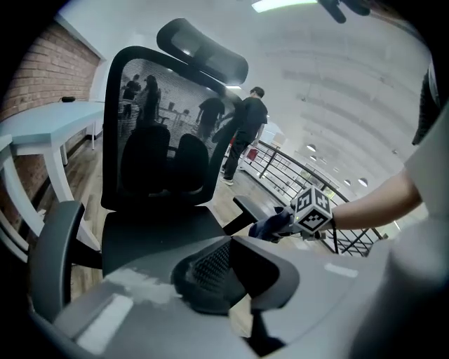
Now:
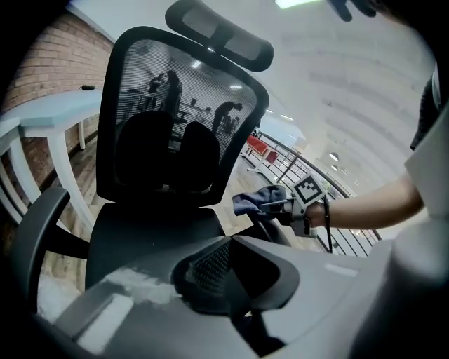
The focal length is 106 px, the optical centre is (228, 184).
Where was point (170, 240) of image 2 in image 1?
[174, 237]
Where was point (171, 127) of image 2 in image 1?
[168, 139]
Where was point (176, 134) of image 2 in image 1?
[171, 145]
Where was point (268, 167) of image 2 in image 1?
[250, 164]
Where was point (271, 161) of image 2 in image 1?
[252, 158]
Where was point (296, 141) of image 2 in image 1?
[274, 136]
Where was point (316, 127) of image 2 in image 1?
[292, 122]
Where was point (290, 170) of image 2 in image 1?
[271, 164]
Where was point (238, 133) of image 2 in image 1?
[222, 138]
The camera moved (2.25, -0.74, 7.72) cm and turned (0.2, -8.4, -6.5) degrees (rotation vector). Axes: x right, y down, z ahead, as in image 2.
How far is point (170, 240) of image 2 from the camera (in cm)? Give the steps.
Match in image 1: (174, 237)
Lens distortion: too large to triangulate
Depth by eye ≈ 31.4 cm
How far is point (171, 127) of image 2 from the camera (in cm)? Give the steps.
Match in image 1: (168, 139)
Lens distortion: too large to triangulate
Depth by eye ≈ 24.8 cm
